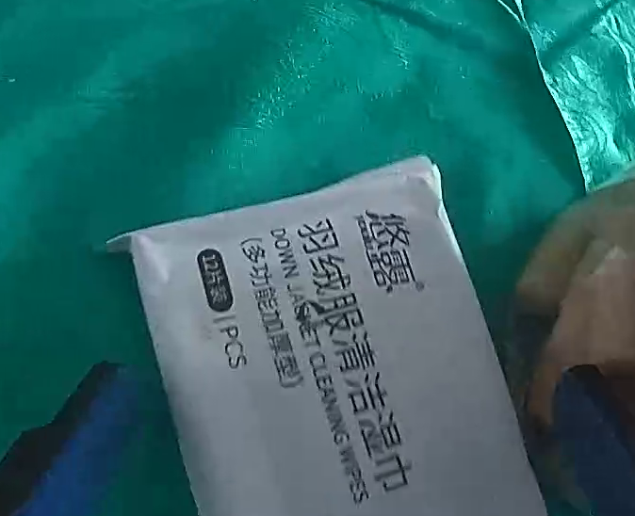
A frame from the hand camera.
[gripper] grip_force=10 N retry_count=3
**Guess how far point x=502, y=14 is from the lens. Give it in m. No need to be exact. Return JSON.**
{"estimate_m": 0.20}

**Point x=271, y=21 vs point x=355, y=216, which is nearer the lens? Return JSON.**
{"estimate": "point x=355, y=216"}

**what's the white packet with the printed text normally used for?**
It holds wet wipes for cleaning down jackets.

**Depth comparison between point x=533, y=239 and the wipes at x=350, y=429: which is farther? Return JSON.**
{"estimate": "point x=533, y=239"}

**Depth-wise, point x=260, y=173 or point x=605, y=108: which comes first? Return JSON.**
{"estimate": "point x=260, y=173"}

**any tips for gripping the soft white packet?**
Grip gently across its sides, don't crush it.

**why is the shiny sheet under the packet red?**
It isn't red, the shiny sheet is green.

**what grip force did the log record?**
The log recorded a grip force of 10 N.

